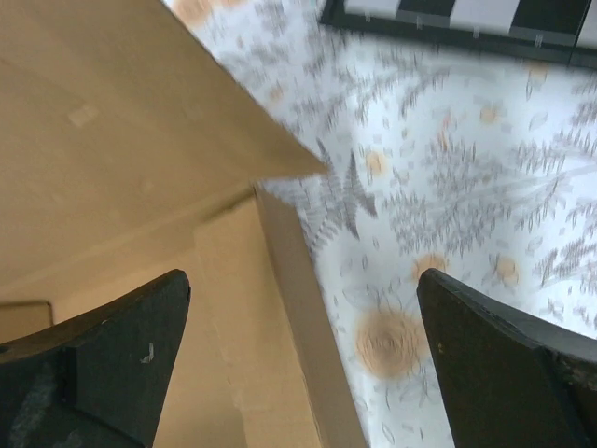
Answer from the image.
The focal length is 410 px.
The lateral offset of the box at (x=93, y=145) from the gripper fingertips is 8.1 centimetres to the left.
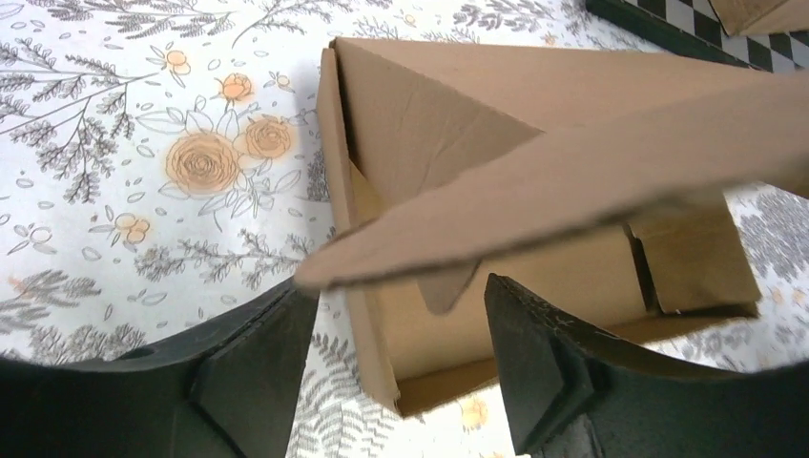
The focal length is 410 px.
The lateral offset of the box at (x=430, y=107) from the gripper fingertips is 1.1 centimetres to the right.
